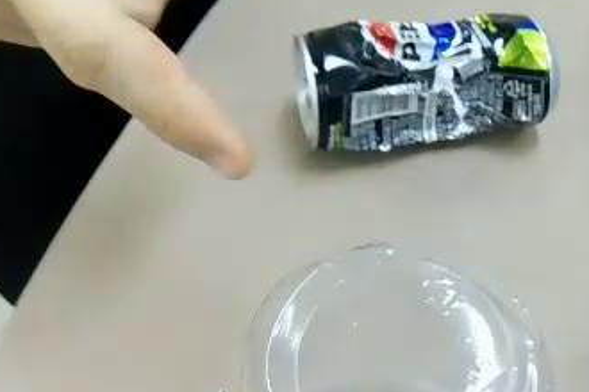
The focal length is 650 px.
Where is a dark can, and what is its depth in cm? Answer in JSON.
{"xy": [384, 86], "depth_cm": 26.0}
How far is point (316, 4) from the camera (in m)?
0.354
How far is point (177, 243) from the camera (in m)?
0.254
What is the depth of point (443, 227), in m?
0.267
